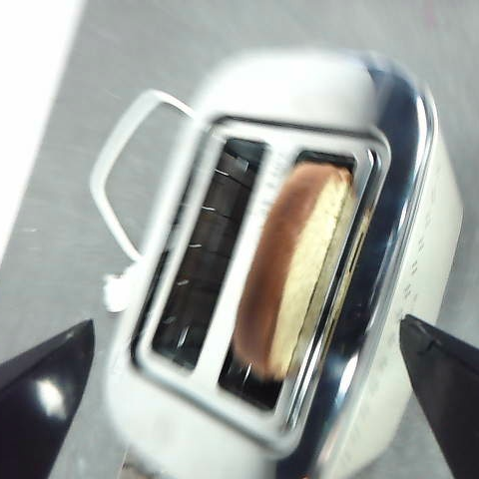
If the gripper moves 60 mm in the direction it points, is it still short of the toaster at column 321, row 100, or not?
yes
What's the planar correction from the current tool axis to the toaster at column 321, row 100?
4.0 cm to the right, then 5.6 cm up
